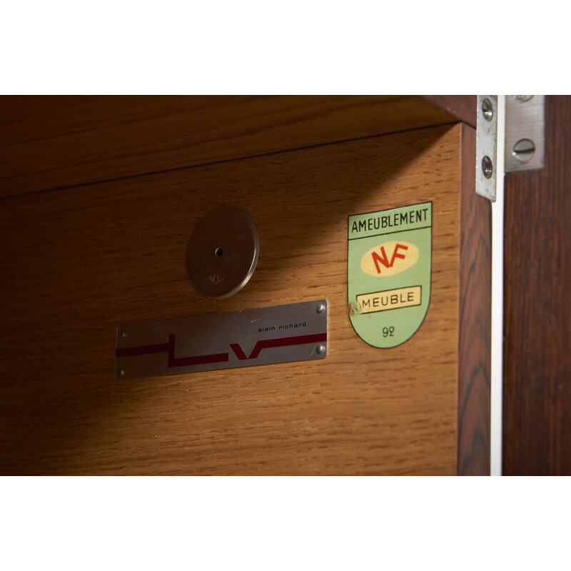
1. To pick up the green shield sticker, how wide is it across? Round it. Tell me briefly.
About 0.03 metres, judging by the image.
2. What's the minimum gripper opening that fits around the round metal disc? Round it. Tell me briefly.
Approximately 0.03 metres.
3. How much does the green shield sticker measure along its longest side? Round it. Tell me briefly.
It measures roughly 0.05 metres.
4. Along the viewing direction, how far away is the round metal disc? Round it. Tell me briefly.
Depth: 0.61 metres.
